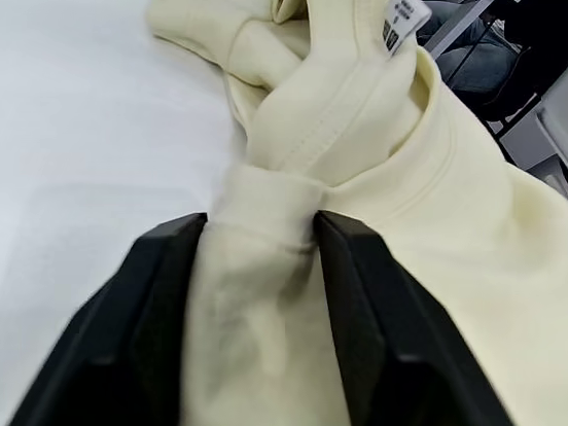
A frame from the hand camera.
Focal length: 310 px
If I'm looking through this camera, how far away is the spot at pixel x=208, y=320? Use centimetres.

7.1

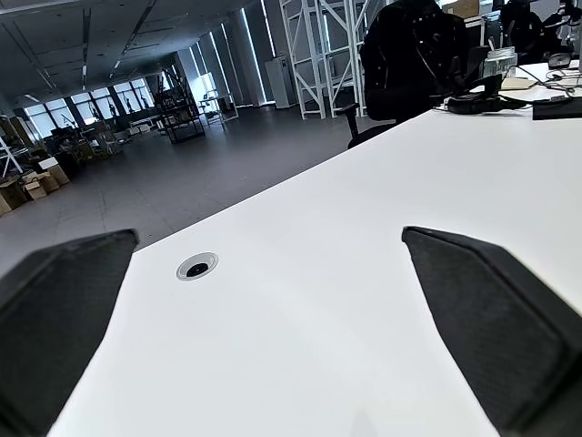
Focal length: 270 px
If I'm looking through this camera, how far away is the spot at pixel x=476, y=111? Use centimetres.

77.7

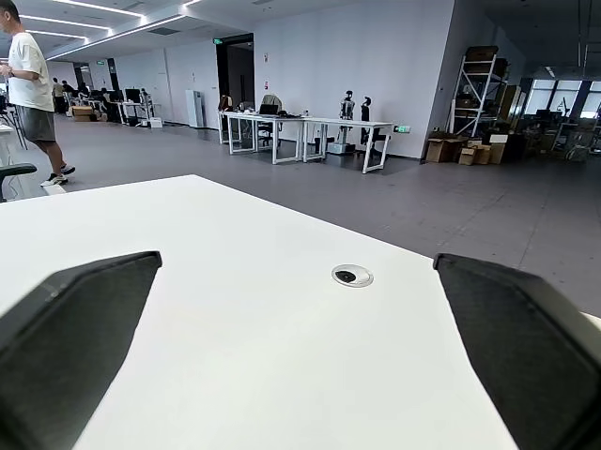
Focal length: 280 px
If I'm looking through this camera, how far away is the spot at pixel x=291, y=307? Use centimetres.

34.7

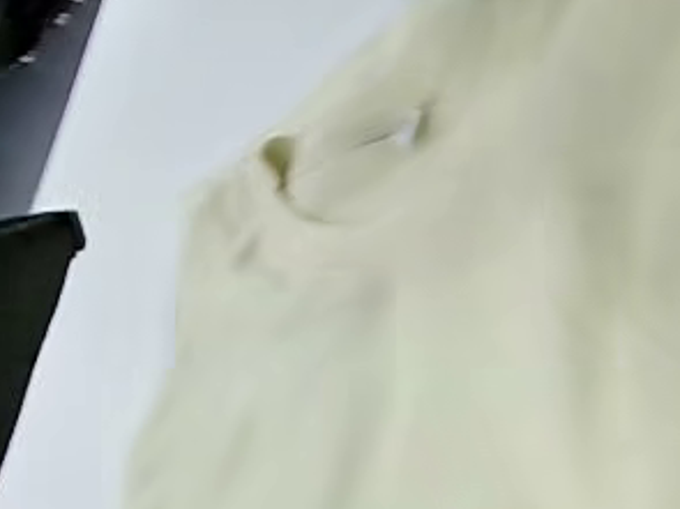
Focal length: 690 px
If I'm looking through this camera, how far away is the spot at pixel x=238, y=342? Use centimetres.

36.3

